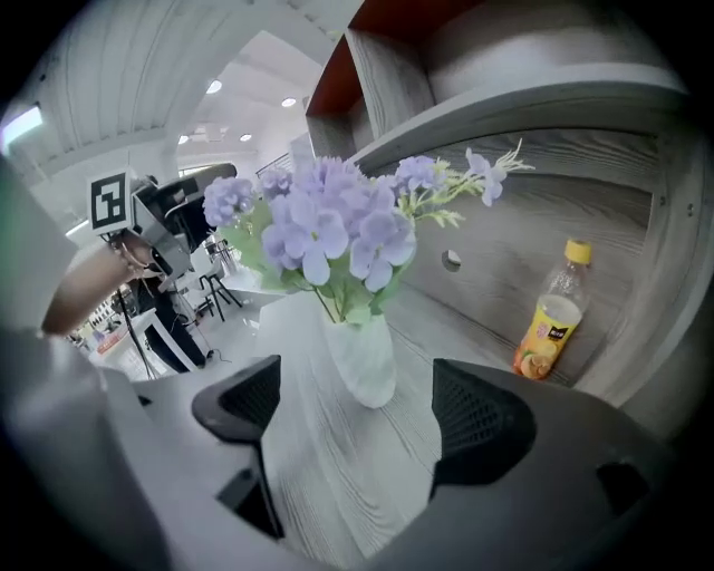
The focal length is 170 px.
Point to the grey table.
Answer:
(334,478)

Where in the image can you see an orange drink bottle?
[548, 319]

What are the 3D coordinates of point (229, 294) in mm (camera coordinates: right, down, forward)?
(-1889, 166, 2104)

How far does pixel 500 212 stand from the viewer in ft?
0.65

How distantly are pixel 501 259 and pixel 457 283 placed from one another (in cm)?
11.9

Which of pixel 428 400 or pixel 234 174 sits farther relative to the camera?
pixel 428 400

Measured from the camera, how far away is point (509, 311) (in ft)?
0.80

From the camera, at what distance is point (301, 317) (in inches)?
18.82

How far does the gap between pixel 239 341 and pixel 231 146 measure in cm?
596.6

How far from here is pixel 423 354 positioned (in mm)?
296

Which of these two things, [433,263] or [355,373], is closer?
[355,373]

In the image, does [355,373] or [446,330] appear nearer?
[355,373]

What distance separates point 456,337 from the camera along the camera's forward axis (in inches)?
12.10

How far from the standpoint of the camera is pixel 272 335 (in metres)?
0.43

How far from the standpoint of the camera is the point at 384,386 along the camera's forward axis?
19.9cm

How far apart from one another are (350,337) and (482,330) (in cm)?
30.5

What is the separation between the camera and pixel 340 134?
39.6 cm

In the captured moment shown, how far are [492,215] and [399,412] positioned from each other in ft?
1.09

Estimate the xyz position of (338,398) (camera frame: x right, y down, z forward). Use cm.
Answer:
(-3.5, 19.5, 25.2)
